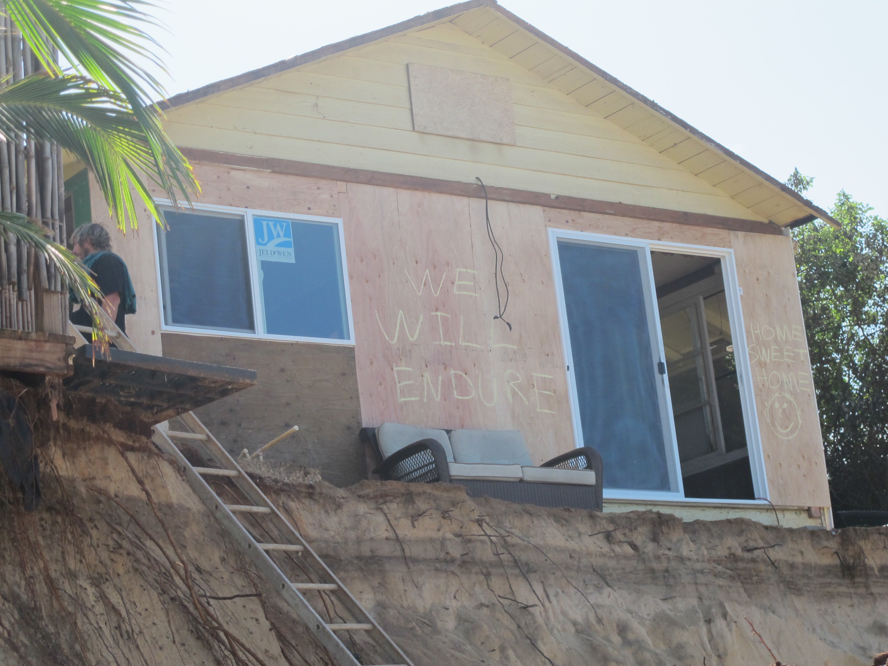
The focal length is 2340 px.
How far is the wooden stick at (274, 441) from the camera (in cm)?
1535.2
